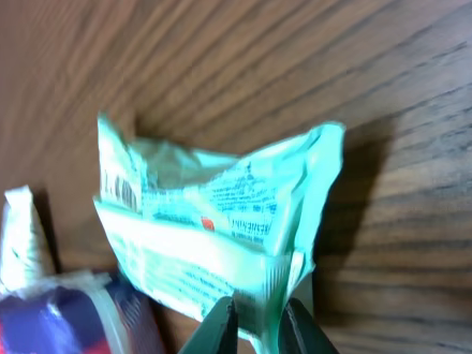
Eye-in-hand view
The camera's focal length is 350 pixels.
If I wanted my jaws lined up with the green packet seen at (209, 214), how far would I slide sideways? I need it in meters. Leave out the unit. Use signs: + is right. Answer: -0.016
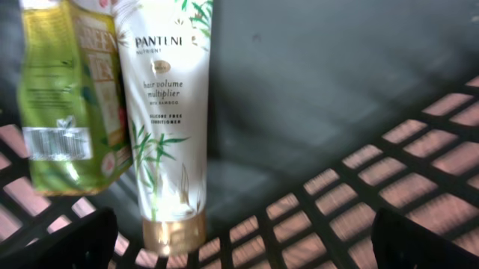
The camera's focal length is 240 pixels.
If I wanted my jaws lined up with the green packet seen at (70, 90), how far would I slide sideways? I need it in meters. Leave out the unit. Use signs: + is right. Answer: -0.094
